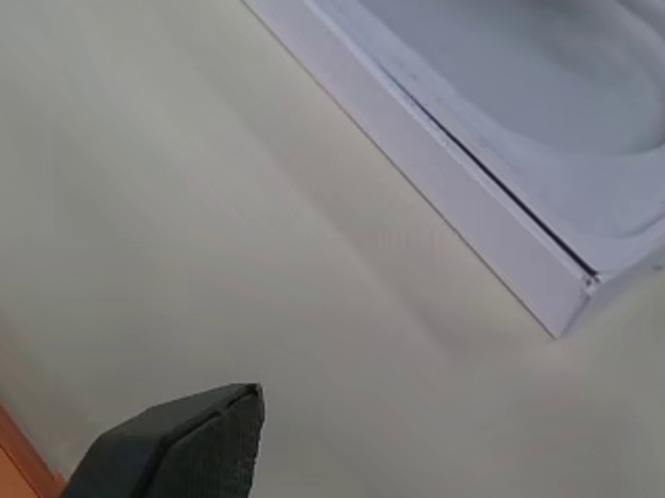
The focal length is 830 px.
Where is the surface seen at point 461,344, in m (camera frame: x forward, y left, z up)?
(0.175, -0.028, -0.021)

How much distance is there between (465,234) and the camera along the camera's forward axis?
0.187 metres

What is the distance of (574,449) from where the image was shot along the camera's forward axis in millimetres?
162

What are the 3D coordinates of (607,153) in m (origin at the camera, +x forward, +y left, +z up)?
(0.192, -0.065, 0.023)

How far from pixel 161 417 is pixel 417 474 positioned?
83 millimetres

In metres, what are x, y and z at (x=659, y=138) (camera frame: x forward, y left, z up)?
(0.191, -0.078, 0.027)

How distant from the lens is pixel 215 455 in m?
0.087

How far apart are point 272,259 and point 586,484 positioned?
0.270 feet

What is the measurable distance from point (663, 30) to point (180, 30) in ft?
0.401

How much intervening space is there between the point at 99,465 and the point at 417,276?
0.119m

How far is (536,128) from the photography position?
0.644 ft

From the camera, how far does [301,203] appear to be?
19.3 cm

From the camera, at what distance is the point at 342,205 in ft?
0.635

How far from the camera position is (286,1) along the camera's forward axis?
0.685ft

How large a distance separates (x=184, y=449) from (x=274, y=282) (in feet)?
0.340

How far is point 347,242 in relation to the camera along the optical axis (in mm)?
188

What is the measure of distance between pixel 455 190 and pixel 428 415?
0.051 meters

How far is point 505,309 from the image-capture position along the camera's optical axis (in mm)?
181
